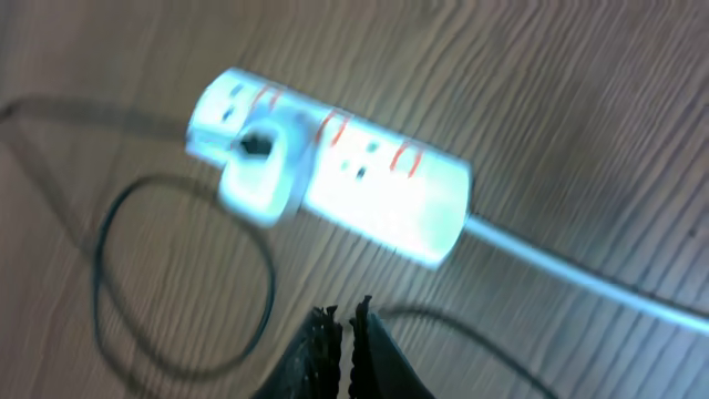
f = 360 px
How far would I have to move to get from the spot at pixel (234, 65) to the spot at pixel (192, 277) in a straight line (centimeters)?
Just about 17.5 cm.
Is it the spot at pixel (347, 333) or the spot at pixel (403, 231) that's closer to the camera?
The spot at pixel (403, 231).
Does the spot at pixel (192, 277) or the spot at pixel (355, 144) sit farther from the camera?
The more distant is the spot at pixel (192, 277).
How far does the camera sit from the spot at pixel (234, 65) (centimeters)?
Its depth is about 27.4 cm.
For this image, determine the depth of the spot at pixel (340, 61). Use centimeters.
That's 25.3 cm.
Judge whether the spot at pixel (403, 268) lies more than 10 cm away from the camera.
yes
